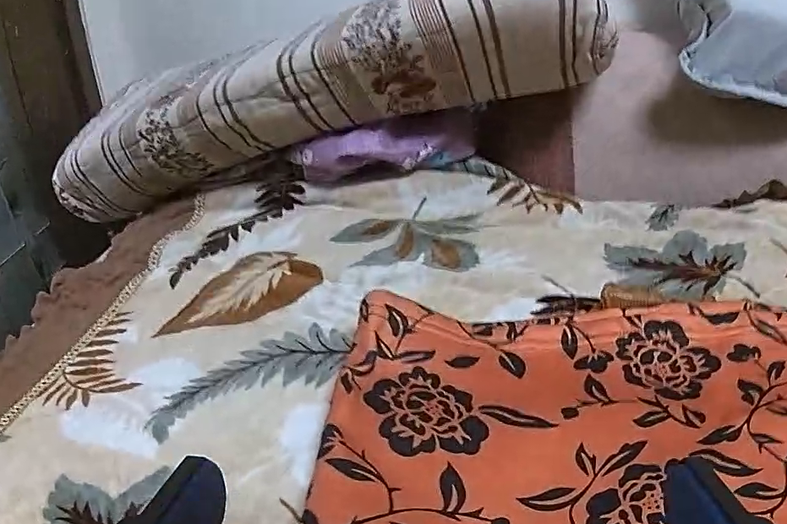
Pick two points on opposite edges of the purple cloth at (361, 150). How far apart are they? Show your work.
True span ~ 21.6 cm
Edge pixels: (296, 161), (474, 132)
Span in the image = sqrt((474 - 296)**2 + (161 - 132)**2) = 180 px
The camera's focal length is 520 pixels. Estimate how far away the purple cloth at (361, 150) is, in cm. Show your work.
Depth = focal length * true span / span in the image = 520 * 21.6 / 180 = 62.4 cm
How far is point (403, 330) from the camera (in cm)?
36.6
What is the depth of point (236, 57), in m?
0.533
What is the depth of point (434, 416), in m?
0.317
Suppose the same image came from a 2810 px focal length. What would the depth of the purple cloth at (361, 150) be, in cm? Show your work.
Depth = focal length * true span / span in the image = 2810 * 21.6 / 180 = 337.2 cm
